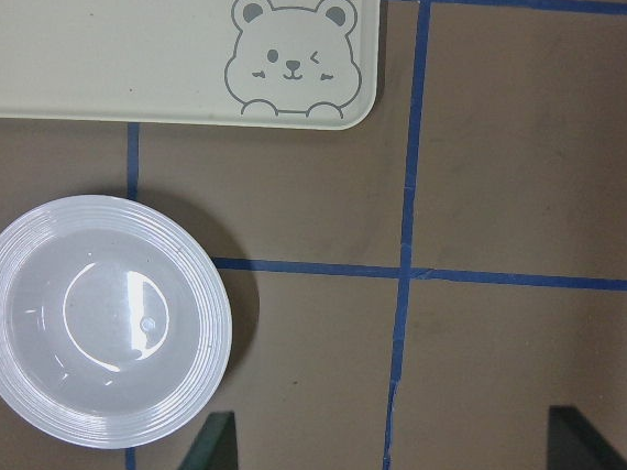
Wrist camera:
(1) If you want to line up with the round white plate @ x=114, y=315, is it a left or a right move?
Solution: left
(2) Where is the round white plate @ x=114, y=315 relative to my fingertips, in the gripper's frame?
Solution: left by 22.6 cm, down by 4.8 cm and forward by 29.8 cm
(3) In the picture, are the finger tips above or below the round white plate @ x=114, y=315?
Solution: below
